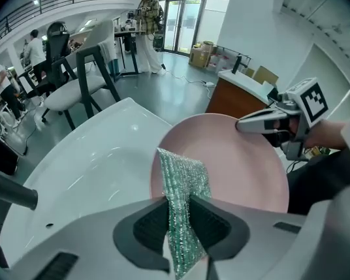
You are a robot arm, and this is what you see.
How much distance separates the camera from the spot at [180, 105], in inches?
about 44.1 in

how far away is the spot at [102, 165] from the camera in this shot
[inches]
about 6.1 in

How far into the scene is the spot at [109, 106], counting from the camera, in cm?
about 96.9 cm

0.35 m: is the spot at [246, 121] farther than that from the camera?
no

